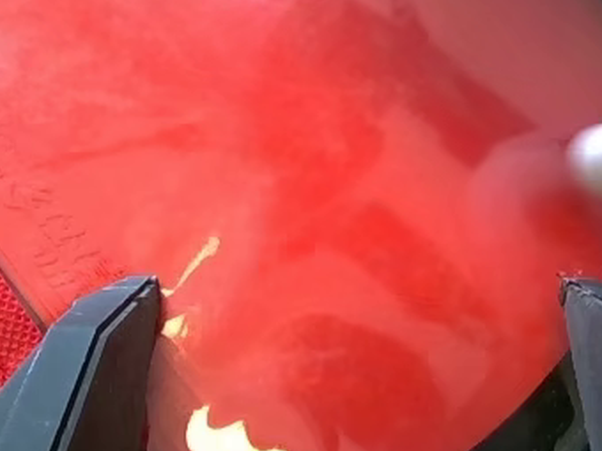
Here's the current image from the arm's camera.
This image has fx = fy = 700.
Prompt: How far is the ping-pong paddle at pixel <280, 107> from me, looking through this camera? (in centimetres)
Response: 14 centimetres

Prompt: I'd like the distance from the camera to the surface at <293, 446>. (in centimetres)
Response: 12 centimetres

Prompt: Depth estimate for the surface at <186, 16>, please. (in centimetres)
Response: 15 centimetres

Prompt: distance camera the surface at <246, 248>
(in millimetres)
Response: 129 millimetres

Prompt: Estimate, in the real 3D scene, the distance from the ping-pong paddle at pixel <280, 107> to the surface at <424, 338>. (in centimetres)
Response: 5 centimetres

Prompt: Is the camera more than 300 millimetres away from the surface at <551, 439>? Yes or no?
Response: No

